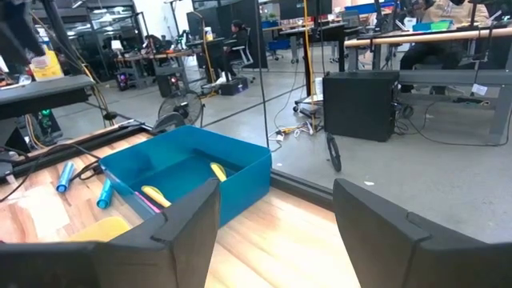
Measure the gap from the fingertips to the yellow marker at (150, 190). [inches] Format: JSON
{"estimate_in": 14.6}
